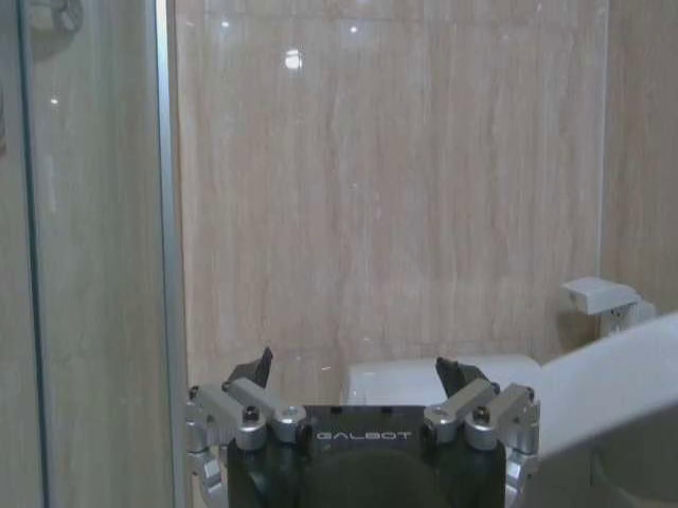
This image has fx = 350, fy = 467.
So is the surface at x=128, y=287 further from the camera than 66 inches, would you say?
No
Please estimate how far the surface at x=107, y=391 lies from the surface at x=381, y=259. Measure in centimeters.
About 65.4 centimeters
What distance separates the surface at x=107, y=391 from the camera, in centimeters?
About 74.7 centimeters
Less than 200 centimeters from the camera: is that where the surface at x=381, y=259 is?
Yes
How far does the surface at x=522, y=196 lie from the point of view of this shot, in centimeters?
About 85.6 centimeters
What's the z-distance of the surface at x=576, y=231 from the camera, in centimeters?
About 87.0 centimeters
